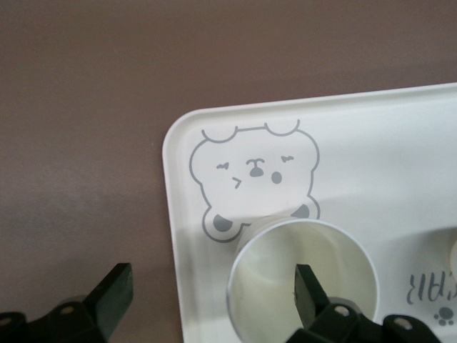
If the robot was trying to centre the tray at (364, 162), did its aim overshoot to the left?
yes
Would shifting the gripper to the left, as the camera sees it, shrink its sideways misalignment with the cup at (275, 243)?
no
